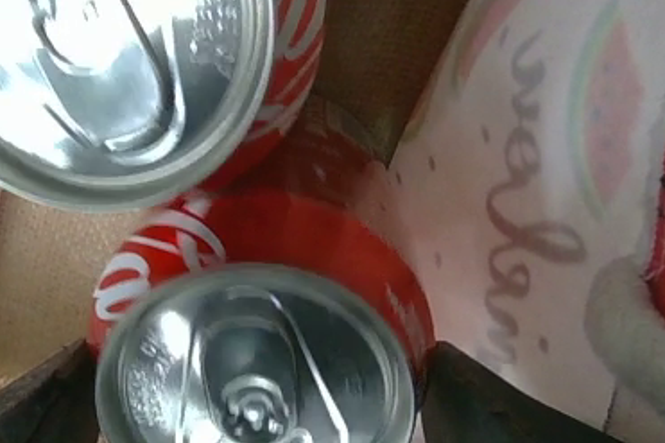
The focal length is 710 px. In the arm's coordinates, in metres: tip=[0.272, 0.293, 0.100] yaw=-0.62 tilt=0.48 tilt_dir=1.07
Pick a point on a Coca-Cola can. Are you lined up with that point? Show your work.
Coca-Cola can: at (260, 334)
Where the gripper would land: (265, 350)
Offset right in the image ≈ 0.001 m
Offset up in the image ≈ 0.021 m
Image right, in the arm's axes = (cos(yaw), sin(yaw)) = (cos(-0.62), sin(-0.62)) = (0.814, -0.581)
Image up, in the arm's axes = (-sin(yaw), cos(yaw)) = (0.581, 0.814)
Move = offset right × image right + offset up × image up = 0.001 × (0.814, -0.581) + 0.021 × (0.581, 0.814) = (0.013, 0.017) m
New position = tip + move = (0.272, 0.293) + (0.013, 0.017) = (0.285, 0.310) m
Distance to move = √(0.013² + 0.017²) = 0.021 m
Lined up (within 0.02 m)? 0.021 ≥ 0.02, so no
